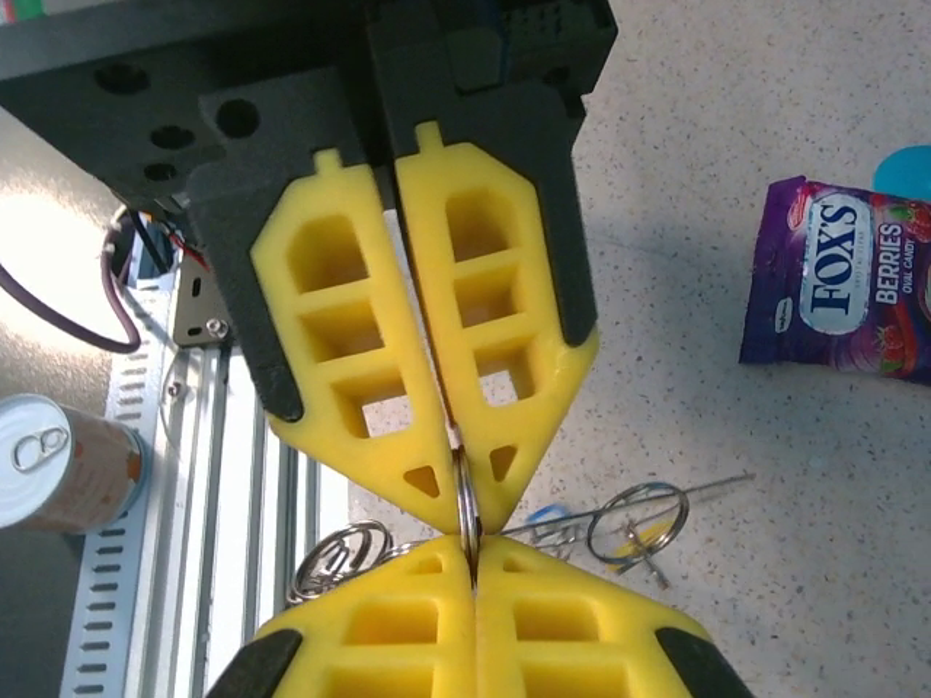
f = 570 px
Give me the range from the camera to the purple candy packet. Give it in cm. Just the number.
34.2
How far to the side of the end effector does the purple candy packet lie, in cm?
right by 22.4
